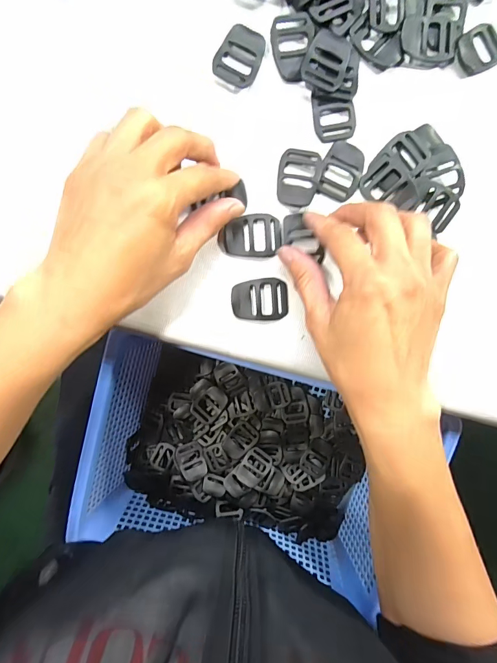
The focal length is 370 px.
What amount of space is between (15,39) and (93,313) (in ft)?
2.497

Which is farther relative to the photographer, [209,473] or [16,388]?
[209,473]

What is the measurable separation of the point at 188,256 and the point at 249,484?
0.892 feet

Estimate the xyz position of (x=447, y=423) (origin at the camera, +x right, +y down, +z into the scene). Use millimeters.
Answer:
(165, 77, 309)

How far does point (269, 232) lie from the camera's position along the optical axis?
0.836 feet

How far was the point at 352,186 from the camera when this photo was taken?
0.257 meters

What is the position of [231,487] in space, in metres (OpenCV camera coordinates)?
(-0.018, 0.165, 0.394)

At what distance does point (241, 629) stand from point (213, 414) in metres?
0.207

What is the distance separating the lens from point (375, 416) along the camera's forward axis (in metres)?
0.209

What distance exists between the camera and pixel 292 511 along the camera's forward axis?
41.6 cm

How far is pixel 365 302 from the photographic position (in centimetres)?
19.3

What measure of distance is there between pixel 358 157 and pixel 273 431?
0.270 m

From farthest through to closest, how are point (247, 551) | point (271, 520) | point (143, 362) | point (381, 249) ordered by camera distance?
point (271, 520)
point (143, 362)
point (247, 551)
point (381, 249)

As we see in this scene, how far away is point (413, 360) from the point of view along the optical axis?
0.673 ft

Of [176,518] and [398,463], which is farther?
[176,518]

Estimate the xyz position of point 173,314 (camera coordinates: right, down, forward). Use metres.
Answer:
(-0.052, -0.012, 0.256)

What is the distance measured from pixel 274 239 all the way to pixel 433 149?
0.124 meters

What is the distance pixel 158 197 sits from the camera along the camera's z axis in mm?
179

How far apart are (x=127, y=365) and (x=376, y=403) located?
224mm

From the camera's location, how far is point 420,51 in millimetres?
256

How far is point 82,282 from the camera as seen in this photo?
0.187 metres

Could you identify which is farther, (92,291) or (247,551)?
(247,551)

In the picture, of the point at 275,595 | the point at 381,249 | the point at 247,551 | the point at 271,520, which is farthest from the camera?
the point at 271,520
